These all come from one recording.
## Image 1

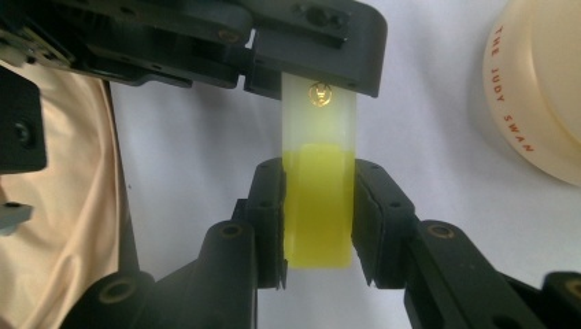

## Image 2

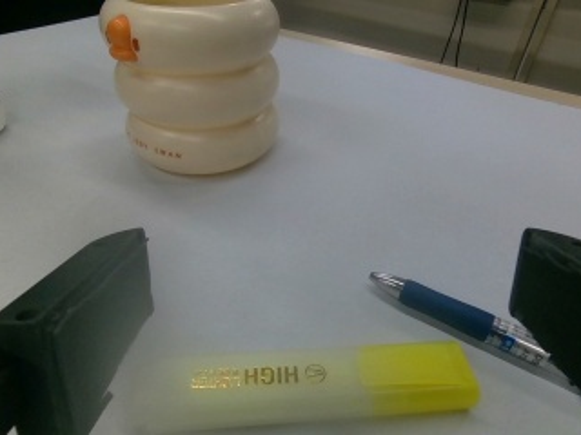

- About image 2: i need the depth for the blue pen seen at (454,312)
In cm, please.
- 17 centimeters
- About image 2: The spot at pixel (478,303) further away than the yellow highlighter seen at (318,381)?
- yes
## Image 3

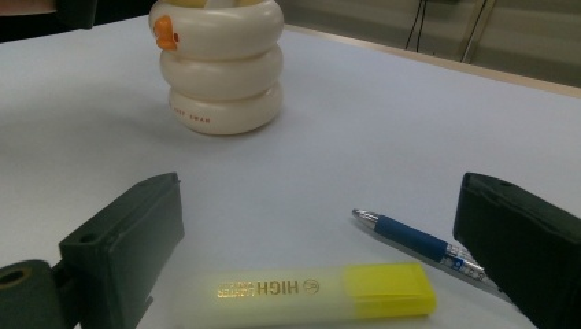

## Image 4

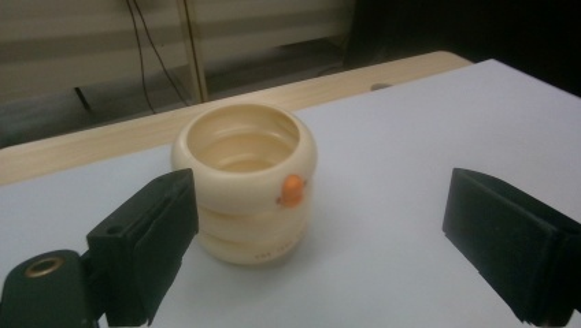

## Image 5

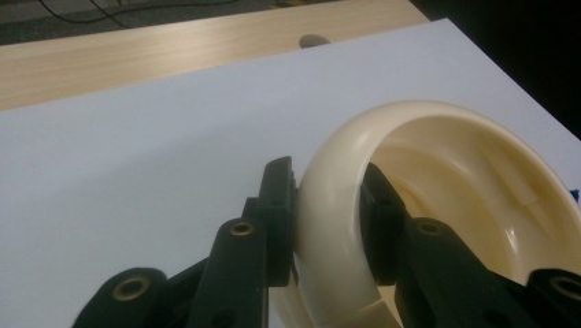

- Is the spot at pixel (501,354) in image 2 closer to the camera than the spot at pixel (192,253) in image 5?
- yes
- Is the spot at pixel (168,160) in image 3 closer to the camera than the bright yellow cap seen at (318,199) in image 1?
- no
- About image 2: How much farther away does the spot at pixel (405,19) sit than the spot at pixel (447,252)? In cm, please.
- 120 centimeters
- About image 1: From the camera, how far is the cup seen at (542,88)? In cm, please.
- 10 centimeters
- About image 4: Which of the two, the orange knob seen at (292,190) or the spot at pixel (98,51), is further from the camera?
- the spot at pixel (98,51)
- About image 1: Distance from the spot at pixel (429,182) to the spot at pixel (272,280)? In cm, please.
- 10 centimeters
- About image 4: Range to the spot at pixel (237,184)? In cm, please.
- 18 centimeters
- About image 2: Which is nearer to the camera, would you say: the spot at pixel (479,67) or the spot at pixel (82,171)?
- the spot at pixel (82,171)
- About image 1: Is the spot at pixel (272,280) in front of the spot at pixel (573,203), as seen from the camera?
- yes
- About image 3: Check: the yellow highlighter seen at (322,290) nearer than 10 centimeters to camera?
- no
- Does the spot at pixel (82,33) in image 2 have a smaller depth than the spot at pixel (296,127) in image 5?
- no
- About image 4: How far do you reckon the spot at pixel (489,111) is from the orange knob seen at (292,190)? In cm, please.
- 39 centimeters
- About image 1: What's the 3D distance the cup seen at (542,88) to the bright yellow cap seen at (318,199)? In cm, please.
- 9 centimeters
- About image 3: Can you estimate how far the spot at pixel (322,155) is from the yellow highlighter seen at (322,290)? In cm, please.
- 12 centimeters
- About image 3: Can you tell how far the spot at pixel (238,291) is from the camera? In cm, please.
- 13 centimeters
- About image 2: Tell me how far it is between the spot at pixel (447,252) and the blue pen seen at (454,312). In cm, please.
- 5 centimeters
